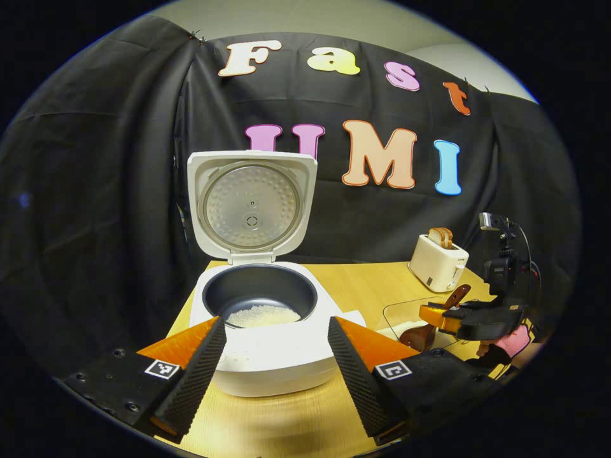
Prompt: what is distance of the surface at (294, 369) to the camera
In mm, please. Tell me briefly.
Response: The z-distance from the camera to the surface at (294, 369) is 163 millimeters.

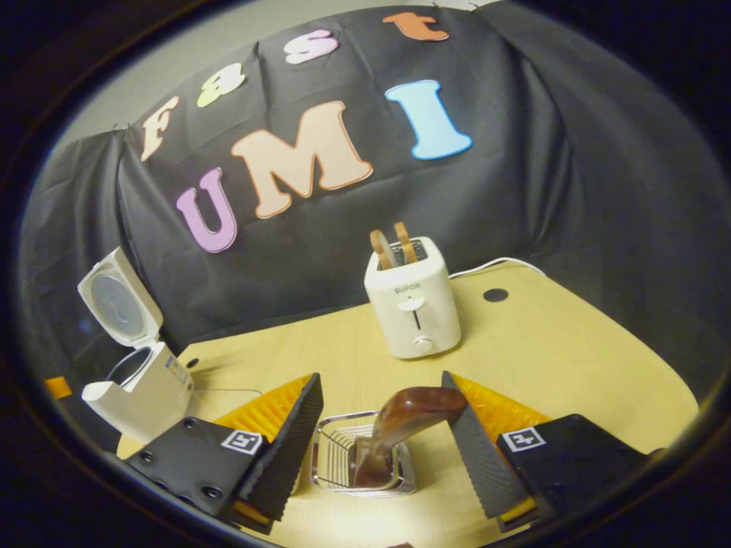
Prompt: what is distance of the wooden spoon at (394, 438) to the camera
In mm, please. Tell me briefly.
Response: The z-distance from the camera to the wooden spoon at (394, 438) is 104 millimeters.

